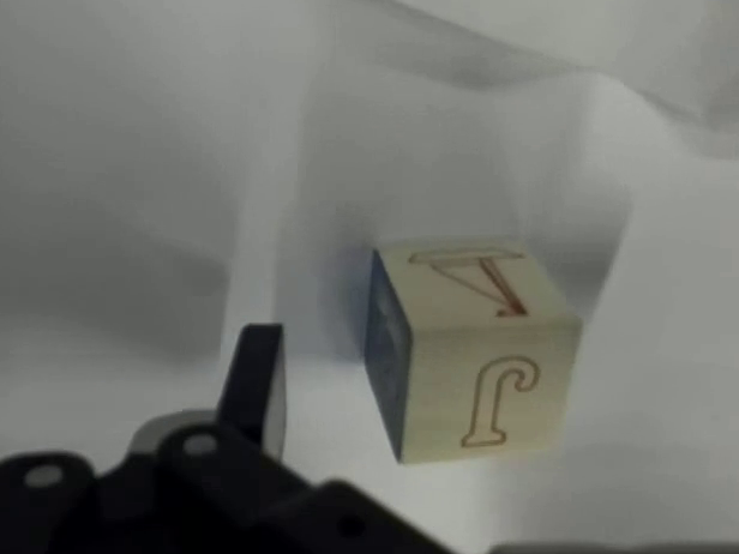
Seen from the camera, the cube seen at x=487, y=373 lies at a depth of 151 mm.
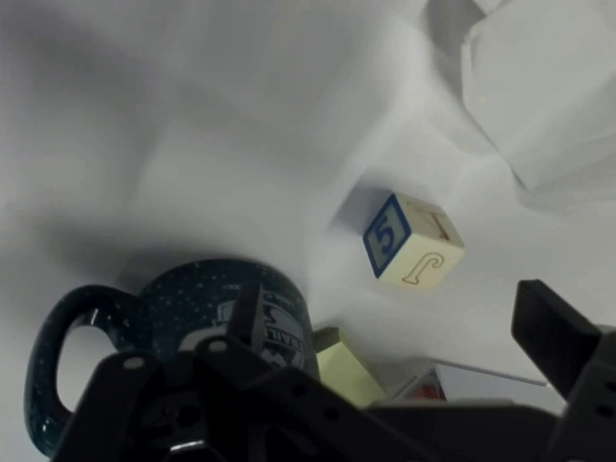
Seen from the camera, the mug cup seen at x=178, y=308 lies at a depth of 206 mm.
